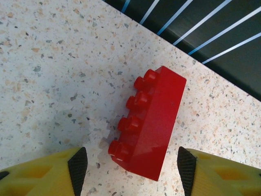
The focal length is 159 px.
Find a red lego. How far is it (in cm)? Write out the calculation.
Pixel: (151, 123)
Endpoints: (130, 171), (165, 67)
Size in pixels = √((165 − 130)² + (171 − 67)²) = 110 px
Actual size ≈ 6.6 cm
Distance = focal length × actual size ÷ size in pixels = 159 × 6.6 ÷ 110 = 9.5 cm
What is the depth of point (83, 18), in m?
0.12
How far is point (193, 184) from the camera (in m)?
0.07
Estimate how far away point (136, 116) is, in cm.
10.4
